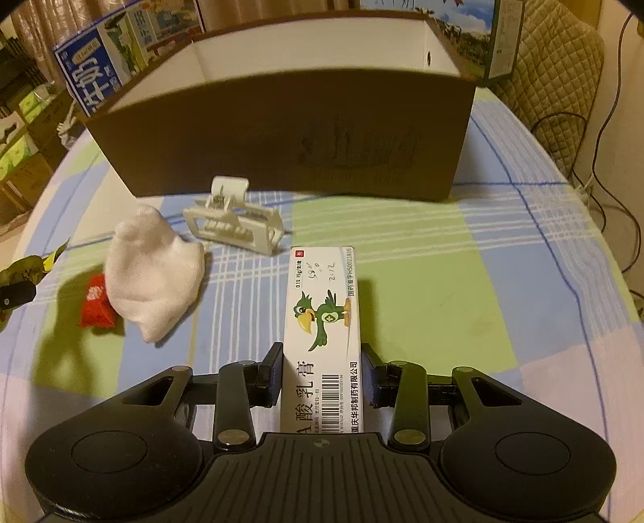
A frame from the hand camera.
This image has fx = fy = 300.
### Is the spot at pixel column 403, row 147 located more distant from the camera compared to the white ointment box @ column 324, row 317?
yes

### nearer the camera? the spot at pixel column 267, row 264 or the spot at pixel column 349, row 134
The spot at pixel column 349, row 134 sits closer.

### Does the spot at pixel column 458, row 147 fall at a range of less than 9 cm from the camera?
no

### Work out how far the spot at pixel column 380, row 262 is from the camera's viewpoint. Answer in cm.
About 22.1 cm.

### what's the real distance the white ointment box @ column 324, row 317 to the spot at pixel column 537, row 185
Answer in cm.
27.6 cm or so.

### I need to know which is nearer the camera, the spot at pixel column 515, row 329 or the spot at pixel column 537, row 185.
The spot at pixel column 515, row 329 is the nearer one.

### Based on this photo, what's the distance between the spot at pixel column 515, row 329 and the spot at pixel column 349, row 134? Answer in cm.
Around 18.4 cm.

